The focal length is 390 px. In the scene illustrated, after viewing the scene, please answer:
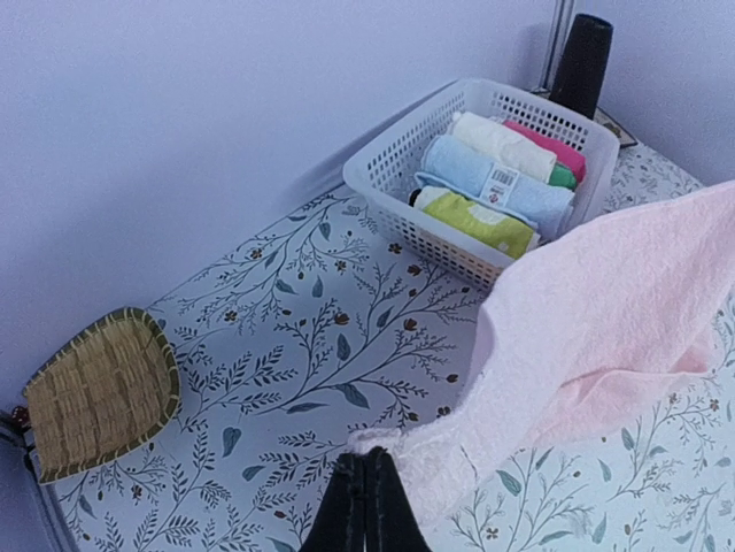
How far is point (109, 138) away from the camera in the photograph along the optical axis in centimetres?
29.3

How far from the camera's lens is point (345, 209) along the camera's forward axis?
0.526 meters

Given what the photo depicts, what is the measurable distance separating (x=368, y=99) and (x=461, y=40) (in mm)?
203

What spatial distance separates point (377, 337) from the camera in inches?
16.08

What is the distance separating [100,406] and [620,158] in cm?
89.1

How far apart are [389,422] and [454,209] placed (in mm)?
217

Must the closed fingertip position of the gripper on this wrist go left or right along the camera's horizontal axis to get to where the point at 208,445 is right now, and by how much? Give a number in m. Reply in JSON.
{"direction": "left", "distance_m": 0.152}

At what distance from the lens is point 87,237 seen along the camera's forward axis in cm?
32.9

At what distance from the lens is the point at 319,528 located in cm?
6.1

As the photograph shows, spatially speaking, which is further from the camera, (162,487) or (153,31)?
(162,487)

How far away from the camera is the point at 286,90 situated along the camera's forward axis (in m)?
0.399

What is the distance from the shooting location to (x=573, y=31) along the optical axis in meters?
0.523

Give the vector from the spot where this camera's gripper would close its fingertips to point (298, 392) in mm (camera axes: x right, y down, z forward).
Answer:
(-66, 69, 279)

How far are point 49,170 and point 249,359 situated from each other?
10.85 inches

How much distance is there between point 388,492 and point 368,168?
1.326 ft

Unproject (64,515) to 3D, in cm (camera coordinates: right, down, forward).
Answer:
(-31.8, 26.0, 27.4)

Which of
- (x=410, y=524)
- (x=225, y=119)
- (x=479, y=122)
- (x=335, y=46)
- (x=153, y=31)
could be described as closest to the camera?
(x=410, y=524)

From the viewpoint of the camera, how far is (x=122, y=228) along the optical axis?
0.354 m

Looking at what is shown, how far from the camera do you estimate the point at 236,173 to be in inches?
16.61

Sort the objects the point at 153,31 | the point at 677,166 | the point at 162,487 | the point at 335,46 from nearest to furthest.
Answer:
1. the point at 153,31
2. the point at 162,487
3. the point at 335,46
4. the point at 677,166

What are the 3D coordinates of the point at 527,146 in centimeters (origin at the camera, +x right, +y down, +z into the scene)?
(19.4, -14.7, 42.3)

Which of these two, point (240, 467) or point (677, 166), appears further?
point (677, 166)

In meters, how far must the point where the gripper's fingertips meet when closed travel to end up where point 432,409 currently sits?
0.284

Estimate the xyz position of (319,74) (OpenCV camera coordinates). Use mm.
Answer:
(-51, -227, 413)

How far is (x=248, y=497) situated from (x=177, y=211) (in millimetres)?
303

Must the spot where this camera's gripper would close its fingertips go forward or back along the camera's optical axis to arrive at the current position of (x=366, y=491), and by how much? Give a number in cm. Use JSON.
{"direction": "back", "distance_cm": 1.8}

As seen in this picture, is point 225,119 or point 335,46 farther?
point 335,46
